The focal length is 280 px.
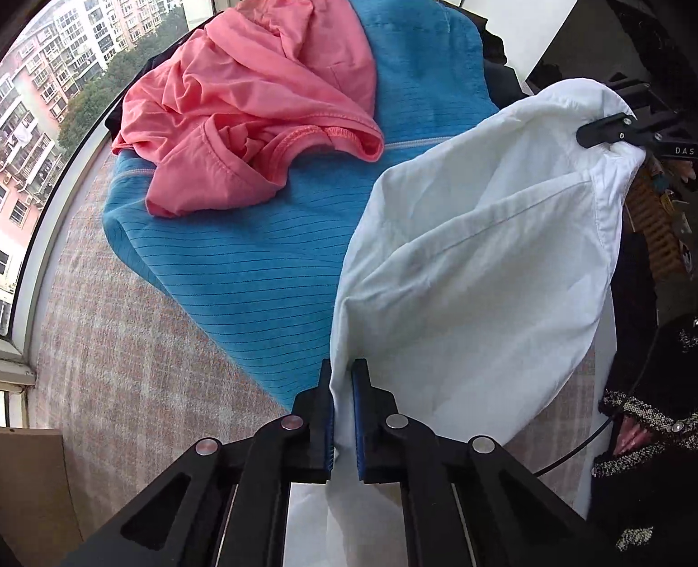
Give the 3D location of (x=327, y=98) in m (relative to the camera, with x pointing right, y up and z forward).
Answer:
(-0.014, 0.129, 0.163)

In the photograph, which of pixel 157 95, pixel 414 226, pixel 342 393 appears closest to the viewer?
pixel 342 393

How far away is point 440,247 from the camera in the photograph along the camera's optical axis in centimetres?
11.3

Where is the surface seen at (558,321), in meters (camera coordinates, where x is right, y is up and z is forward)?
(0.113, -0.020, 0.119)

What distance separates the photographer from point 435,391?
125 mm

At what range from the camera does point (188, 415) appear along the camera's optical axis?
0.525 feet

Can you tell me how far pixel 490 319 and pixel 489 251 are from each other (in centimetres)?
3.6

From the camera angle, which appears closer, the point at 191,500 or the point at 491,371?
the point at 191,500

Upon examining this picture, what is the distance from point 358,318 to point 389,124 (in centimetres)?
15.4

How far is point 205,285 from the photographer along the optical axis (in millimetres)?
128

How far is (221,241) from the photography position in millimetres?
139

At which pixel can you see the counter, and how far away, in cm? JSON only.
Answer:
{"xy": [124, 349], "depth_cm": 16.8}

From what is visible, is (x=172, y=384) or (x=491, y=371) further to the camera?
(x=172, y=384)

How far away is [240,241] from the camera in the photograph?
0.469 ft

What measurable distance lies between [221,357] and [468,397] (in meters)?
0.159

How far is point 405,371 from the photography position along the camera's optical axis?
12.5 cm

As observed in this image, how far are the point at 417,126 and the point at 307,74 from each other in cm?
9.1

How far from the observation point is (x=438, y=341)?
0.422 ft
